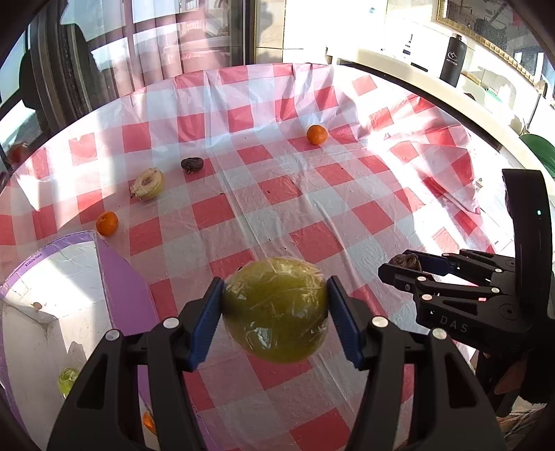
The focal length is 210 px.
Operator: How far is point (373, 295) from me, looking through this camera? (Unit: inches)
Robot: Close to 9.5 in.
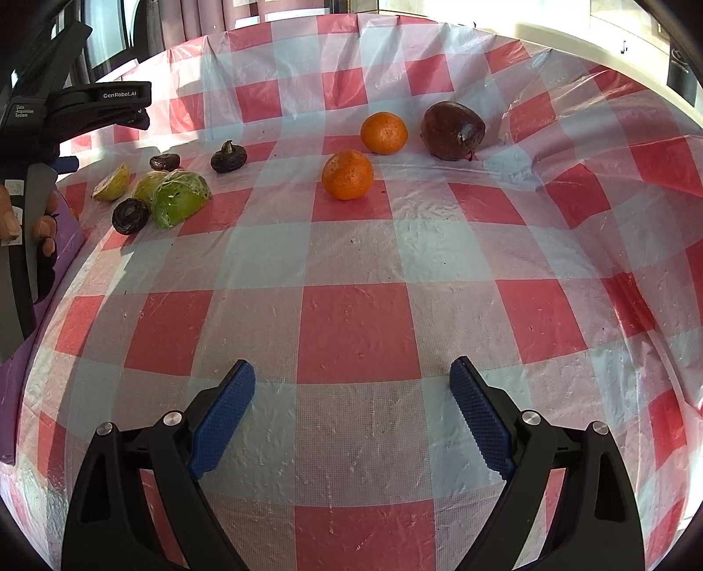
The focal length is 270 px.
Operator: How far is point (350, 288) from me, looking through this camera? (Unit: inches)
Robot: Close to 5.8 in.
